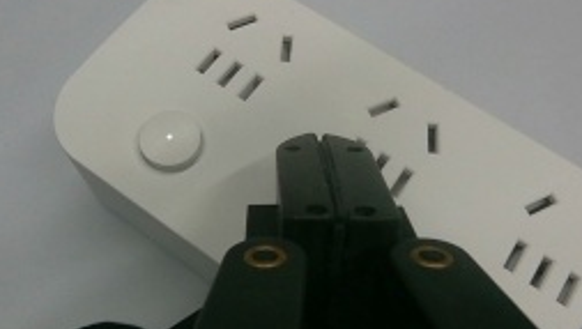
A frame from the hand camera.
What distance separates the round button at column 171, row 141 from the camera, in cm? Tell me briefly.
=> Around 11.3 centimetres.
Say the depth of the surface at column 74, row 176. (Unit: cm) Tell me briefly.
=> That's 14.3 centimetres.
Estimate, in the real 3D scene, the distance from the surface at column 498, row 127 to the round button at column 171, row 141. (Unit: cm) Tell me briefly.
=> About 7.7 centimetres.
Distance from the surface at column 219, row 295 to the surface at column 162, row 31, in cm? Tell me briefly.
=> Roughly 8.3 centimetres in a straight line.
